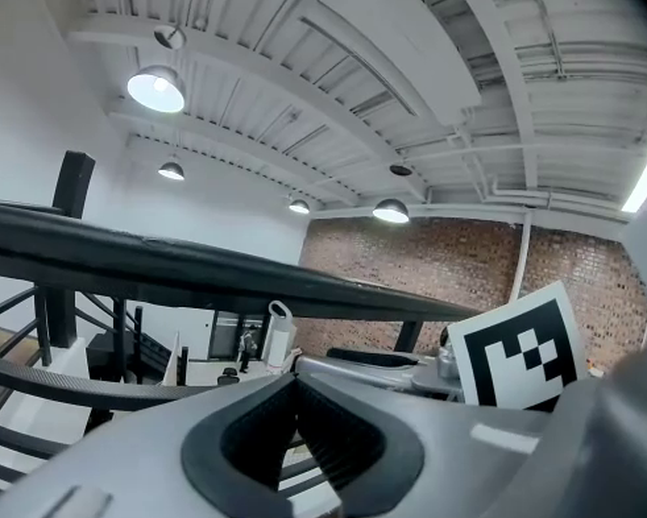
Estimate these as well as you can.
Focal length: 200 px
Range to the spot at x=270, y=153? It's 361.5 cm away.
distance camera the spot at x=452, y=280 It's about 307.2 cm away.
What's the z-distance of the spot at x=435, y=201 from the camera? Roughly 365.3 cm from the viewpoint.
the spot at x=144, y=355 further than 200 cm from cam yep
